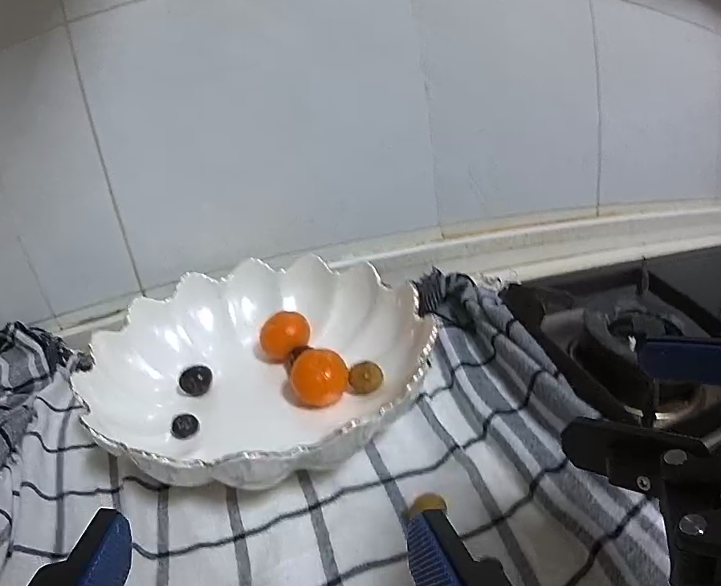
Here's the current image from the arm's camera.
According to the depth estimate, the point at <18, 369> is 16 in from the camera.
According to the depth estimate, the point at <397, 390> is 14 in from the camera.
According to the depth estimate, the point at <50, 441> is 14 in from the camera.
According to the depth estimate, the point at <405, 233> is 22 in from the camera.
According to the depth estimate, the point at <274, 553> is 10 in from the camera.
